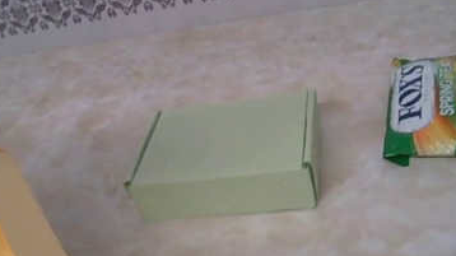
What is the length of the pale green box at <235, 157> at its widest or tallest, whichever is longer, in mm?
Maybe 152 mm.

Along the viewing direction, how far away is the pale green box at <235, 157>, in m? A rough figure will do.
It's about 0.40 m away.

